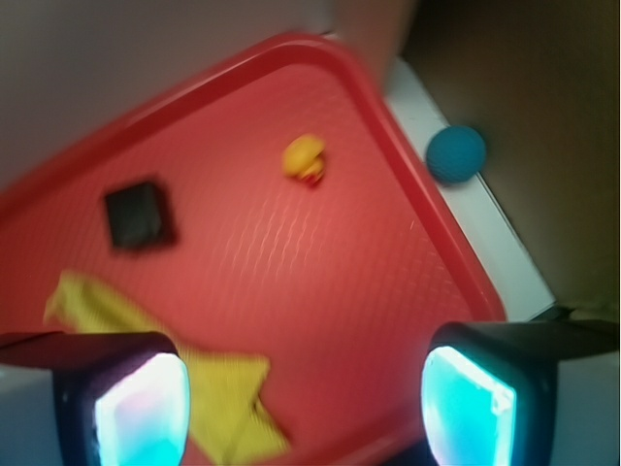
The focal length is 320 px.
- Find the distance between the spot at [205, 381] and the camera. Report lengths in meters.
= 0.20
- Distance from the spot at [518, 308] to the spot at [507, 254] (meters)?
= 0.04
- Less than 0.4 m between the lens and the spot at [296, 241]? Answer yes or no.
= Yes.
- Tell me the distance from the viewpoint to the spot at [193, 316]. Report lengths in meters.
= 0.22
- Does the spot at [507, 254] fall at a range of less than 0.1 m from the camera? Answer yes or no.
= No.
